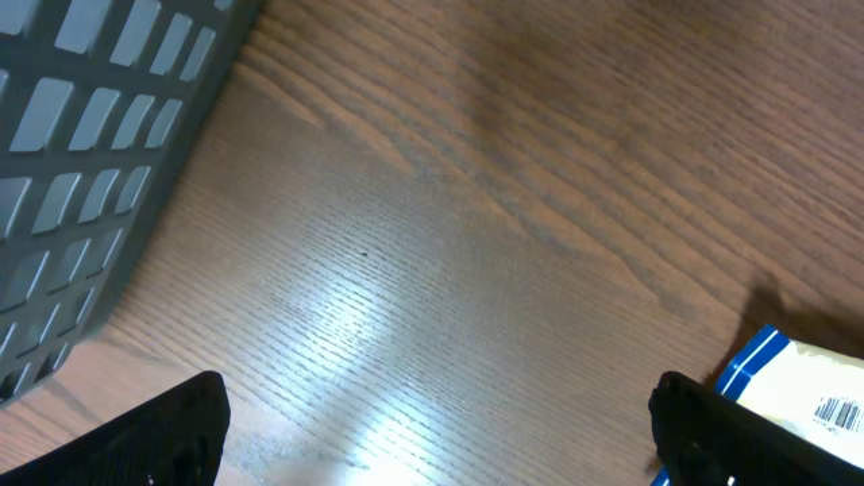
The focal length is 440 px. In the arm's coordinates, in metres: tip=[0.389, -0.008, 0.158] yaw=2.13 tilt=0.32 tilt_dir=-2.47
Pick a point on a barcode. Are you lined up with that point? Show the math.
Barcode: at (839, 411)
Spot straight below the gripper: (443, 262)
Error right in the picture ~ 0.235 m
Error up in the picture ~ -0.084 m
Picture right, in the arm's axes = (cos(yaw), sin(yaw)) = (cos(2.13), sin(2.13)) = (-0.531, 0.848)
Picture up, in the arm's axes = (-sin(yaw), cos(yaw)) = (-0.848, -0.531)
Move = error right * picture right + error up * picture up = 0.235 * (-0.531, 0.848) + (-0.084) * (-0.848, -0.531) = (-0.054, 0.244) m
Goal = tip + move = (0.389, -0.008) + (-0.054, 0.244) = (0.335, 0.236) m
Distance to move = sqrt((-0.054)**2 + 0.244**2) = 0.250 m
Lined up (within 0.02 m)? 0.250 >= 0.02, so no
